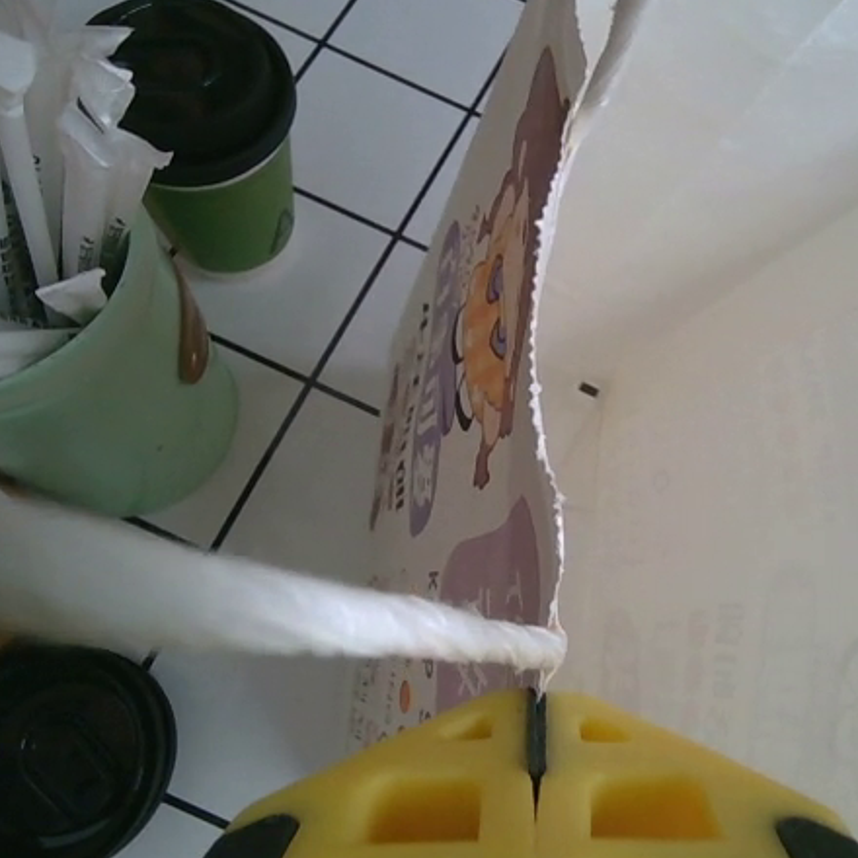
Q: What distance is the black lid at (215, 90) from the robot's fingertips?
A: 303 mm
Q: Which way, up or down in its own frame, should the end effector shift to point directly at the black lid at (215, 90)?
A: up
